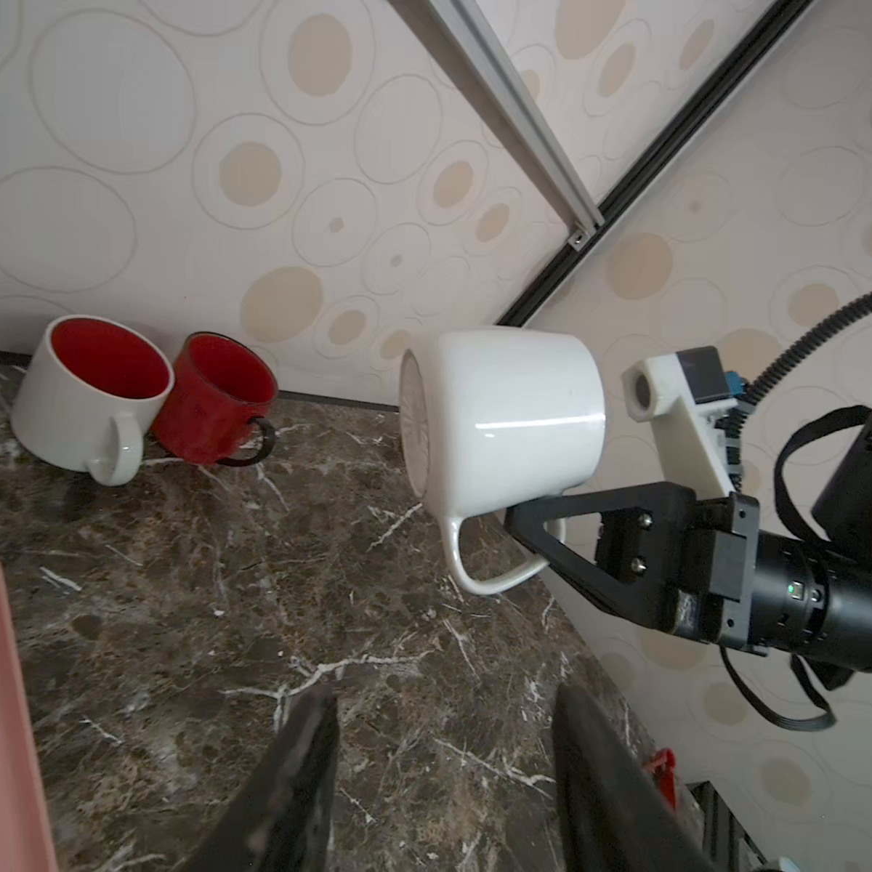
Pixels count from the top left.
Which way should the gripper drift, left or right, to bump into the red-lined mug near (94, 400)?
left

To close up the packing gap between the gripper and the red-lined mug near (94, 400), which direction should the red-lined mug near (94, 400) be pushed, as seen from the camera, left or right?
right

